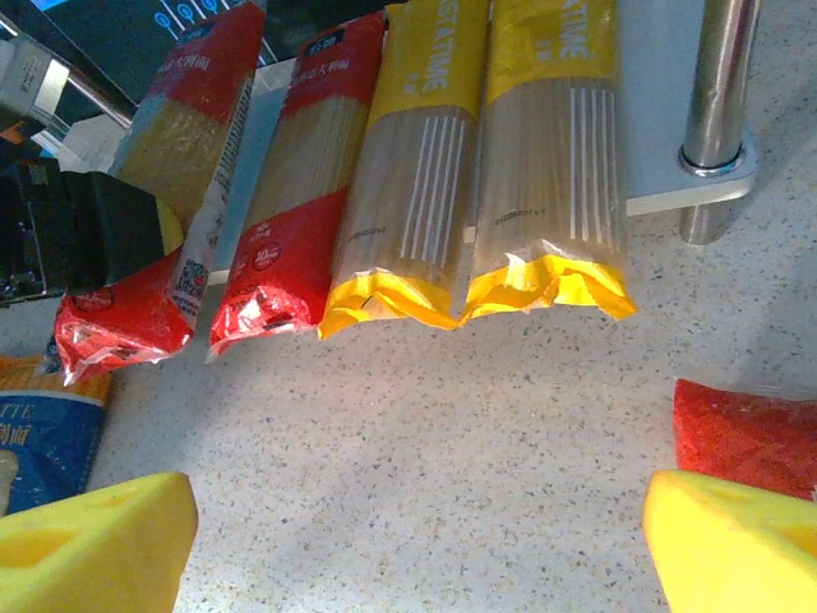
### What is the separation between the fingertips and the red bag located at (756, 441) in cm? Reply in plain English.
That's about 19.3 cm.

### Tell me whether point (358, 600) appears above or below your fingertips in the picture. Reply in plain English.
In the picture, point (358, 600) is below the fingertips.

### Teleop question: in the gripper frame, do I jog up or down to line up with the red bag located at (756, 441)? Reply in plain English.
In the gripper's frame, the vertical direction toward the red bag located at (756, 441) is down.

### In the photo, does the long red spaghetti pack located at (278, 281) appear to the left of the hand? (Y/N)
Y

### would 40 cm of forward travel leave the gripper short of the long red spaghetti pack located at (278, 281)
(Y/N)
N

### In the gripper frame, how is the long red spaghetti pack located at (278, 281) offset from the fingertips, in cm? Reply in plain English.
It's 7.6 cm to the left, 3.7 cm down and 19.2 cm forward in the gripper's frame.

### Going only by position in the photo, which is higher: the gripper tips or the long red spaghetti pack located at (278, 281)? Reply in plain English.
The long red spaghetti pack located at (278, 281) is higher in the photo.

